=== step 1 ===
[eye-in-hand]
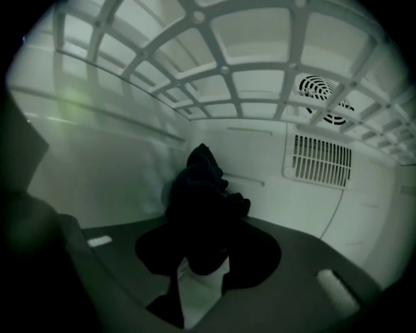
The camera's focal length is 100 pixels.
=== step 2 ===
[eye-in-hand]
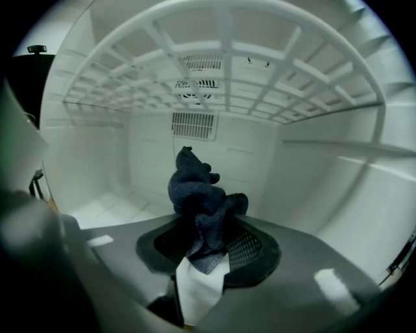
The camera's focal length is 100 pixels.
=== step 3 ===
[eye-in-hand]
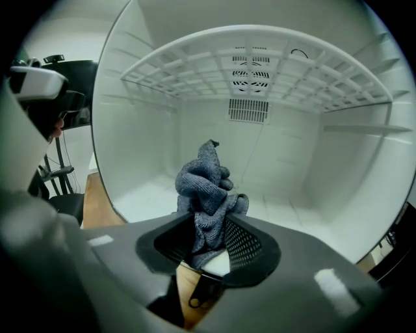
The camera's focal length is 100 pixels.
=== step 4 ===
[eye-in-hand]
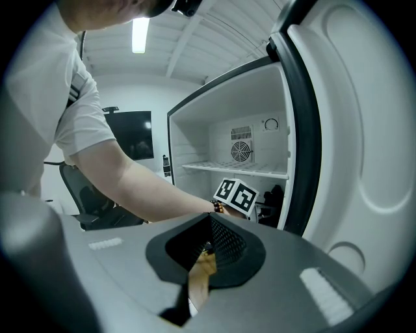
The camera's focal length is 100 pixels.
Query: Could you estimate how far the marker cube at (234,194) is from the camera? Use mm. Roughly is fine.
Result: 210 mm.
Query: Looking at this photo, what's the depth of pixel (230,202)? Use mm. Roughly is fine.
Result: 205 mm.
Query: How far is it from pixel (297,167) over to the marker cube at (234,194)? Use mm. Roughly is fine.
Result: 135 mm.
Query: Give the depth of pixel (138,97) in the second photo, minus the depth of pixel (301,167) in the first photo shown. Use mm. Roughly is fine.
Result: 26 mm.
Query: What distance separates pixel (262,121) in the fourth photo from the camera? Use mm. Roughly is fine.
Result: 315 mm.
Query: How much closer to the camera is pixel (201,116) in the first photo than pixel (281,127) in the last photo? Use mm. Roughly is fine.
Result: 160 mm.
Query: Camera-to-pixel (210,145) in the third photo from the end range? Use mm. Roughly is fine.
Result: 193 mm.
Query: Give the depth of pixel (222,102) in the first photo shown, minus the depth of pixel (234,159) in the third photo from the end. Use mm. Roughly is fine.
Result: -114 mm.
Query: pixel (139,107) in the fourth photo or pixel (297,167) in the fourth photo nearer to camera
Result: Pixel (297,167) in the fourth photo.
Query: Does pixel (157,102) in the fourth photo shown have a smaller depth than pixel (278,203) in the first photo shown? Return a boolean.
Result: False
